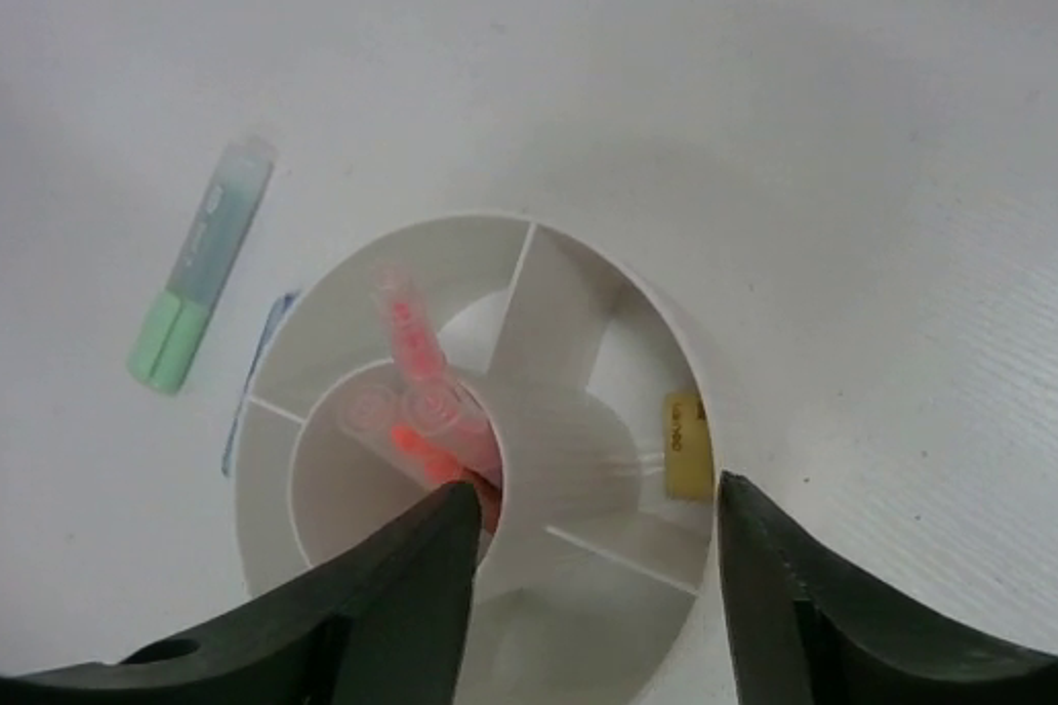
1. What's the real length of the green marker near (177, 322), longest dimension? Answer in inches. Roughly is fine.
Around 5 in
